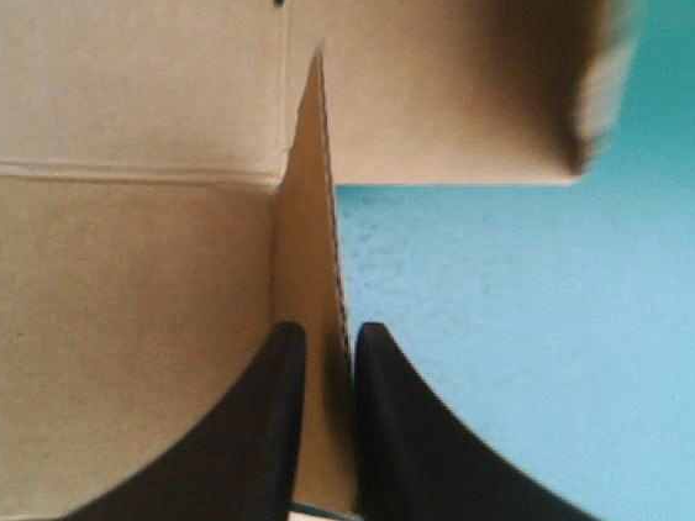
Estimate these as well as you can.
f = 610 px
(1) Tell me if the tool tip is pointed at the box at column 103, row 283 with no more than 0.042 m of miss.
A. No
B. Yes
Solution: A. No
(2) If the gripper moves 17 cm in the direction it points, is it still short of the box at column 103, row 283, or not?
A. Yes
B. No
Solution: B. No
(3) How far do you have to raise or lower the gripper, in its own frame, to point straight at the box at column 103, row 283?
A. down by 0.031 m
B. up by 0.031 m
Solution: A. down by 0.031 m
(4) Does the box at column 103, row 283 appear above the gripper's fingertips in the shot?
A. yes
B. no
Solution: A. yes
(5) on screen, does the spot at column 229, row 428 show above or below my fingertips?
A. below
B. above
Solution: A. below
